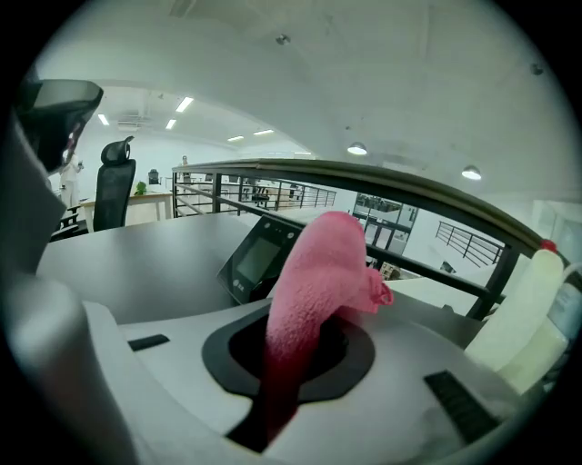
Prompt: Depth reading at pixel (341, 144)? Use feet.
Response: 16.6

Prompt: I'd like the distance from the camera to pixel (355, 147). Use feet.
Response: 9.8

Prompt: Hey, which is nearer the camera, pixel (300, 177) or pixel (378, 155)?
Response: pixel (300, 177)

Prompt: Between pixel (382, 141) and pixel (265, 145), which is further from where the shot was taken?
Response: pixel (265, 145)

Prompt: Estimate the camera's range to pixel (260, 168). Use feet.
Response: 1.8

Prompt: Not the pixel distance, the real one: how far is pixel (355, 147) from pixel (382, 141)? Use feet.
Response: 7.1

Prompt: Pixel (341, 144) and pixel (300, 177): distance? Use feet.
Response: 20.0

